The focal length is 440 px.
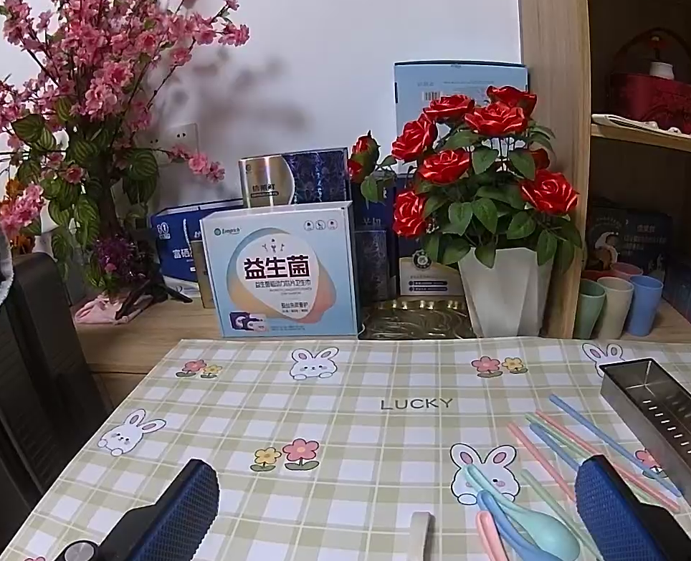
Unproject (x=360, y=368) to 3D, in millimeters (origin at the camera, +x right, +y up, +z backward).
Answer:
(22, -129, -639)

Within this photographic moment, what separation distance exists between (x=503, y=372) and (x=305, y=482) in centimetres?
32.6

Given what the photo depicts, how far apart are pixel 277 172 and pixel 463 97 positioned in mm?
393

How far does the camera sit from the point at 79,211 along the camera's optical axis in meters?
0.935

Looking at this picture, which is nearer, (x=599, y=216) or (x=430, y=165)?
(x=430, y=165)

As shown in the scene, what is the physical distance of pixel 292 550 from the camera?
1.117ft

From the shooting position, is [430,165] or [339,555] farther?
[430,165]

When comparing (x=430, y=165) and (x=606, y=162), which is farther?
(x=606, y=162)

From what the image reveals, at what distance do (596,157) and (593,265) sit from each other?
264 millimetres

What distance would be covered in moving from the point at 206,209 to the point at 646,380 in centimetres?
92.5

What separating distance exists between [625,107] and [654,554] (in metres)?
0.919

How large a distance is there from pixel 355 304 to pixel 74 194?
2.436ft

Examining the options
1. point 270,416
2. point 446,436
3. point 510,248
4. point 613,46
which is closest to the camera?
point 446,436

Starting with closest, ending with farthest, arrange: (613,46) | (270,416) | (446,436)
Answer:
(446,436) → (270,416) → (613,46)

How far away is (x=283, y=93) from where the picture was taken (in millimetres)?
954

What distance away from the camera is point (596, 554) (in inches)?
11.19

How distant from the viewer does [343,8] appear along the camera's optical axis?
861 millimetres

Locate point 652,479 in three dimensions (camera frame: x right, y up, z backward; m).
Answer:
(0.326, -0.206, -0.351)

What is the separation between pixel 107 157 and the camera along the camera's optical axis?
2.988ft

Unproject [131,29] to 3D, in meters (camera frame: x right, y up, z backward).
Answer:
(-0.444, 0.519, -0.718)

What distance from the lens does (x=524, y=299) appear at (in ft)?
2.145

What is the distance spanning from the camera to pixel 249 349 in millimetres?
727

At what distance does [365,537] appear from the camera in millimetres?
349
